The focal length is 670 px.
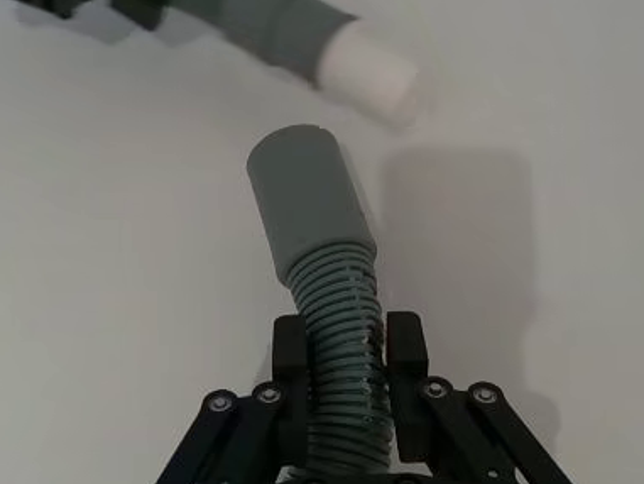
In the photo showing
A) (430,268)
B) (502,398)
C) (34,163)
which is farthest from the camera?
(34,163)

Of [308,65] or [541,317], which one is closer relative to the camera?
[541,317]

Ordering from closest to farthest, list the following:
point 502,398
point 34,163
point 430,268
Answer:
point 502,398, point 430,268, point 34,163

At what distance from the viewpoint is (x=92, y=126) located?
0.730ft

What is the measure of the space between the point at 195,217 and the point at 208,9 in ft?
0.218

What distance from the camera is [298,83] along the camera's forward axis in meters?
0.217

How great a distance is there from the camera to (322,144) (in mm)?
182

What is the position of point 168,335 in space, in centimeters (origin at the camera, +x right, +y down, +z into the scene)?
(-4.3, 2.6, 18.6)

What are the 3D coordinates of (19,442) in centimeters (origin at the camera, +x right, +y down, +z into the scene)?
(-8.3, 5.5, 18.0)

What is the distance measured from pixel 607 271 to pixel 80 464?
0.488 ft

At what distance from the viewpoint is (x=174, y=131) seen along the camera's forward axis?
21.6 centimetres

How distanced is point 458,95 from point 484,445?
112mm

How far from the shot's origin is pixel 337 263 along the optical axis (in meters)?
0.170

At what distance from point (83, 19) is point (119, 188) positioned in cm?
7.7

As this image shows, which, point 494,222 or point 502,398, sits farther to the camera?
point 494,222

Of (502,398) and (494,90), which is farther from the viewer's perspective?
(494,90)

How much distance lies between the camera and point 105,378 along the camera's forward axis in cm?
18.4

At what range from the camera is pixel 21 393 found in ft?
0.611

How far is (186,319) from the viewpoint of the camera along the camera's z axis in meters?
0.187

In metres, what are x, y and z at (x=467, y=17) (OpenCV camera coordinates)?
(0.047, -0.073, 0.218)

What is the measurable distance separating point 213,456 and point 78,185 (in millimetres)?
112

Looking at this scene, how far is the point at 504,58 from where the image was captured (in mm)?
209
